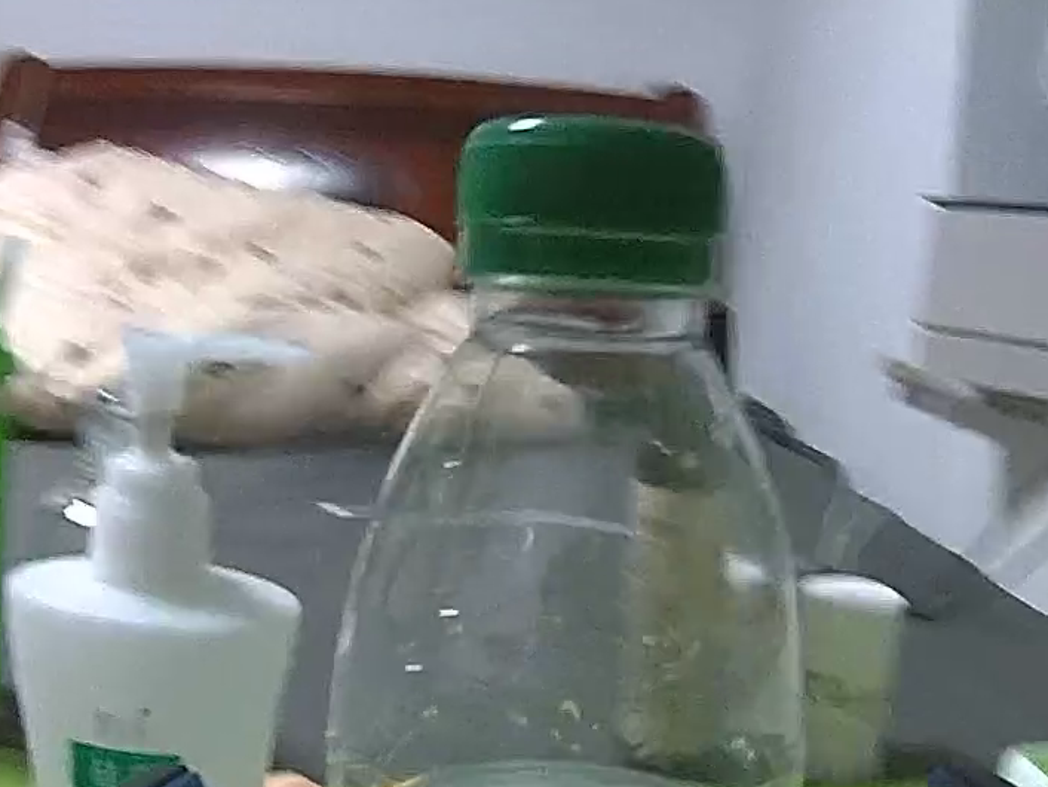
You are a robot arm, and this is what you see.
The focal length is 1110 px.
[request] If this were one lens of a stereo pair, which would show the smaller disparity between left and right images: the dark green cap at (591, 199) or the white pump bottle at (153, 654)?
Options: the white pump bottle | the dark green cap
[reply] the white pump bottle
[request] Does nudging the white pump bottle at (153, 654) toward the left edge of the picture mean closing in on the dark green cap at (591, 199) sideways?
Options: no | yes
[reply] no
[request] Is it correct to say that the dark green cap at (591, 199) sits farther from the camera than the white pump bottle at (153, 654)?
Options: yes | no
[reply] no
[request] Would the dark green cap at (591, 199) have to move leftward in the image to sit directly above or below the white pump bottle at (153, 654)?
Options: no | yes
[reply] yes
